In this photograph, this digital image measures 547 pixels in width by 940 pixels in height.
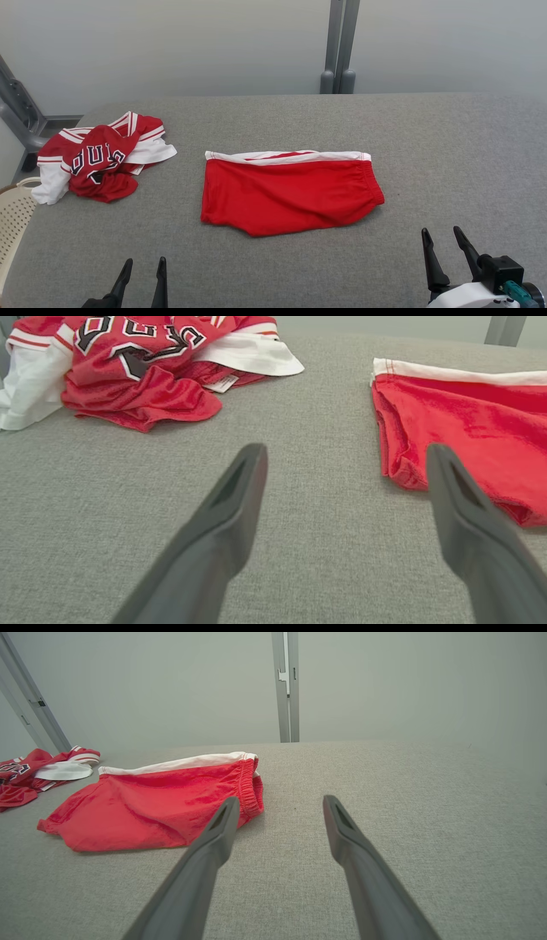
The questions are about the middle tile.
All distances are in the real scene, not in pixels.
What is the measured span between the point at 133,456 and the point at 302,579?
0.519 feet

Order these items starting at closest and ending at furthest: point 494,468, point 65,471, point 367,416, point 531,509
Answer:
1. point 531,509
2. point 494,468
3. point 65,471
4. point 367,416

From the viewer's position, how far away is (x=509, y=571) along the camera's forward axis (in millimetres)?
65

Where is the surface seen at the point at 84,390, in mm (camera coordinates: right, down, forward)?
(-145, -63, 328)

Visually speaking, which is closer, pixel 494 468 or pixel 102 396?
pixel 494 468

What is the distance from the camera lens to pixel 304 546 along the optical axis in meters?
0.242

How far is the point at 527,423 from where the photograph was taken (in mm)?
278

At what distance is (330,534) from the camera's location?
0.808 ft

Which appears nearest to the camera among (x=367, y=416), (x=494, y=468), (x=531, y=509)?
(x=531, y=509)

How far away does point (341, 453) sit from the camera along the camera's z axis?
0.297 m

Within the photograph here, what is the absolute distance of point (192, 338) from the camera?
1.103 ft

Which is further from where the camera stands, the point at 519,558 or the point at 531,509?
the point at 531,509

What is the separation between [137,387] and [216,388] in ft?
0.229

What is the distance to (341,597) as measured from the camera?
0.723 feet

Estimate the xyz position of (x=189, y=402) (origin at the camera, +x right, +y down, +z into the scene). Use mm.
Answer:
(-68, -56, 338)

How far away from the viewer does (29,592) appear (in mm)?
235

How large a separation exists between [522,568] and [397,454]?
21.1 cm

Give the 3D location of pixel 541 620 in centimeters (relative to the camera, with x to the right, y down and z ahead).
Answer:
(4.1, 2.3, 5.7)

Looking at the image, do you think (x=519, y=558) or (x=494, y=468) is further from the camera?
(x=494, y=468)

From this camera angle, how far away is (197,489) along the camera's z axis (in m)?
0.278

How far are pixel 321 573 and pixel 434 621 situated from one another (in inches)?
2.61

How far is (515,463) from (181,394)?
26.5 cm

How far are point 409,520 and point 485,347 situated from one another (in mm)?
353
